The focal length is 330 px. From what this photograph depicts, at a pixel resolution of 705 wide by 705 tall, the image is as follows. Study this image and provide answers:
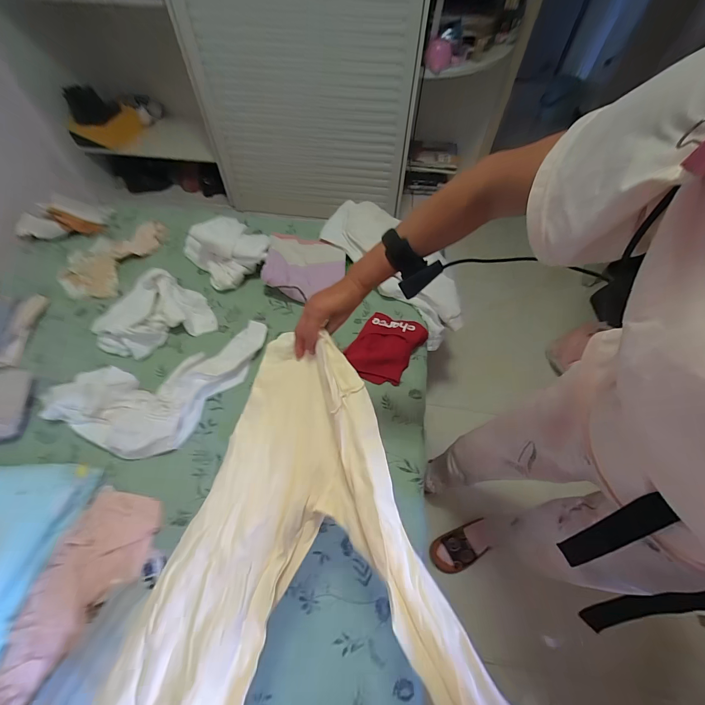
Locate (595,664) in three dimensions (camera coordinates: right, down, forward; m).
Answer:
(0.689, 0.885, 0.932)

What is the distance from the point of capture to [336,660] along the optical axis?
612 millimetres

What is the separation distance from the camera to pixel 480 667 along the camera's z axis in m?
0.38

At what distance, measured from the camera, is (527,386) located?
1.44 metres

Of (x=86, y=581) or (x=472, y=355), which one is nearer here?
(x=86, y=581)

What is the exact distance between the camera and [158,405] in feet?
2.75

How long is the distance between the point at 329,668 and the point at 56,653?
485 mm

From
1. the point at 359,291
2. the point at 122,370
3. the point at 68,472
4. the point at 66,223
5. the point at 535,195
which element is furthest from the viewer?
the point at 66,223

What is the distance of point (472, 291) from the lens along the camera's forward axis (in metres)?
1.41

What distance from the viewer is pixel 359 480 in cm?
45.2

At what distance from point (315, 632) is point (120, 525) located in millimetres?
470

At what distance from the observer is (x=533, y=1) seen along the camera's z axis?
1669 millimetres

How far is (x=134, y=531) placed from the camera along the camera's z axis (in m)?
0.71

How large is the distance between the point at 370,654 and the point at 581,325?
1415mm

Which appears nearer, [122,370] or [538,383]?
[122,370]

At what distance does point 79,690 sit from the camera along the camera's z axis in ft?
1.79

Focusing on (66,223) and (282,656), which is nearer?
(282,656)

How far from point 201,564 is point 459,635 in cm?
35.8

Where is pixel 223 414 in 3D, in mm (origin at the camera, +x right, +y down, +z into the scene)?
(-344, 166, 876)

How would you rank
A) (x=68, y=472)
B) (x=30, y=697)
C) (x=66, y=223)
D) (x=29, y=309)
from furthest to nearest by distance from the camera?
(x=66, y=223)
(x=29, y=309)
(x=68, y=472)
(x=30, y=697)

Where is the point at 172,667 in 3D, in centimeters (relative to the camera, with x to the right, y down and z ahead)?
(-23.5, 41.0, 42.8)

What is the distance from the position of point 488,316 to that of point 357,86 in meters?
1.19

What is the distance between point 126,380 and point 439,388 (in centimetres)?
110.8
